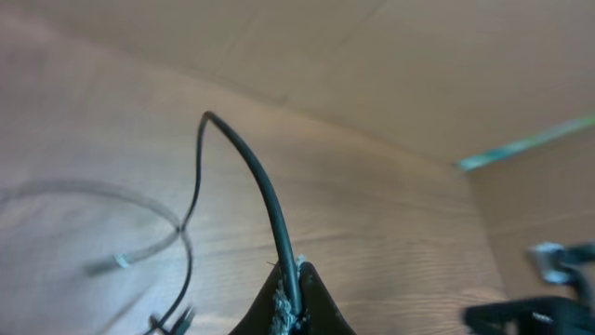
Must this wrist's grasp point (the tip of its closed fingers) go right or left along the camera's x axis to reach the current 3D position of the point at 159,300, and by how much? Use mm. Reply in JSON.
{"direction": "left", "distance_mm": 163}

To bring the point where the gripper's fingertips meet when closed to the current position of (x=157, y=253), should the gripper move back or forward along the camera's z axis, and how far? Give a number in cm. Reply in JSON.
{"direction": "forward", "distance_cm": 27.6}

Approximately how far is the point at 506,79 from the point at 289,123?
0.455 metres

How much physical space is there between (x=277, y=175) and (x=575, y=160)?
80.5 centimetres

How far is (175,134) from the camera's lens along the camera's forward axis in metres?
0.447

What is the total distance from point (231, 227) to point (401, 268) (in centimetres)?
38.5

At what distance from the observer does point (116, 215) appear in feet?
1.183

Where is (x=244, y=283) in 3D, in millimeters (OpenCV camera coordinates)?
(-76, 161, 421)

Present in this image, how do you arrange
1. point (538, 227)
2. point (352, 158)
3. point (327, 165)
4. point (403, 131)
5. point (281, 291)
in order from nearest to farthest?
point (281, 291), point (327, 165), point (352, 158), point (403, 131), point (538, 227)

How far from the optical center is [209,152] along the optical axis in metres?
0.469

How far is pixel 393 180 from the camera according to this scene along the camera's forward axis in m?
0.741

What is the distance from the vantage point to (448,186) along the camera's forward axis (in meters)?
0.899

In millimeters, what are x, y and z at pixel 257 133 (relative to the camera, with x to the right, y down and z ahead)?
(-74, -62, 541)

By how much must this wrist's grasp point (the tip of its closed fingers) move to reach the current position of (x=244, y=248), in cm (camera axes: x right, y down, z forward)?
(-7.8, 8.5, 34.7)

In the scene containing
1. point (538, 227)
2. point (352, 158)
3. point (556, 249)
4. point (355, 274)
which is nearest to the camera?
point (556, 249)

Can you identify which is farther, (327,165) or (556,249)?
(327,165)

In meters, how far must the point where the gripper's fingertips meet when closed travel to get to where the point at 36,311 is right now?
0.336

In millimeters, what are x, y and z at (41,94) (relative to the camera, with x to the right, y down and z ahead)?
(-313, -90, 363)

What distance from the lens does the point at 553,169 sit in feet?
2.685

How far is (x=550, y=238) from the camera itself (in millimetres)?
800

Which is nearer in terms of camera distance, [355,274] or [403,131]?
[355,274]

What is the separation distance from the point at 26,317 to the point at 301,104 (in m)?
0.511

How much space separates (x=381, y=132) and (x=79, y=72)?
619 millimetres

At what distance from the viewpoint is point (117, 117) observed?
0.406 m

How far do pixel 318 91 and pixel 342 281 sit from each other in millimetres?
356

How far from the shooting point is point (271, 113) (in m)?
0.583

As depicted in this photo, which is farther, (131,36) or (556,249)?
(131,36)
